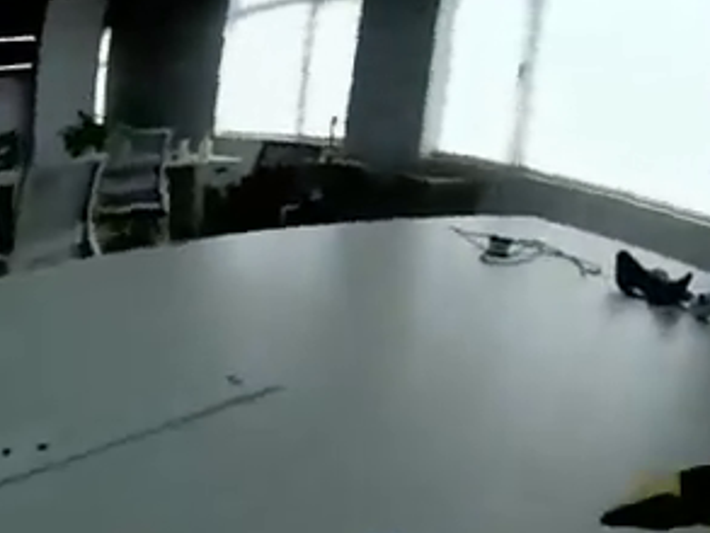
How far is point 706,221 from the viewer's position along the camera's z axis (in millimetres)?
1796

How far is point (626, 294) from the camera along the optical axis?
958 mm

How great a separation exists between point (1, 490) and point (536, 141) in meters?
2.54

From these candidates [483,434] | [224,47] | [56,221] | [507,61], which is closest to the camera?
[483,434]

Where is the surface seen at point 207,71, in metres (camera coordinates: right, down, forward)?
(-1.348, -1.846, 4.379)

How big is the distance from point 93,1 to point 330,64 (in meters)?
3.24

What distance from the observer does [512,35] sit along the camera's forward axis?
243.3 centimetres

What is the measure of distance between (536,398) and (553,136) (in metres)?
2.15

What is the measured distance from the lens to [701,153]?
182.5 centimetres

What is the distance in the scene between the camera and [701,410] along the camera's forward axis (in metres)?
0.49

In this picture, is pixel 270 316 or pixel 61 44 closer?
pixel 270 316

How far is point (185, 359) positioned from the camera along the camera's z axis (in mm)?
517

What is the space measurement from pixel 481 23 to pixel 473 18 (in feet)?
0.20

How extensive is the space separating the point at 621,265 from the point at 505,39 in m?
1.93

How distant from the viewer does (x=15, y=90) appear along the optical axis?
4364 mm

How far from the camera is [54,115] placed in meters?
4.47

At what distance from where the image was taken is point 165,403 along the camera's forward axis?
0.43 m

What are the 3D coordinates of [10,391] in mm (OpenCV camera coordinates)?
(-345, 106, 416)

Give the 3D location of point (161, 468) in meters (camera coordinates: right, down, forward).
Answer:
(-0.147, 0.145, 0.340)

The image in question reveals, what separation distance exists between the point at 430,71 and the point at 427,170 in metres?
0.59

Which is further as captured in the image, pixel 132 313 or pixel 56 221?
pixel 56 221

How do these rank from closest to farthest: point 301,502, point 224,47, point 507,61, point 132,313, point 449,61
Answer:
point 301,502 → point 132,313 → point 507,61 → point 449,61 → point 224,47
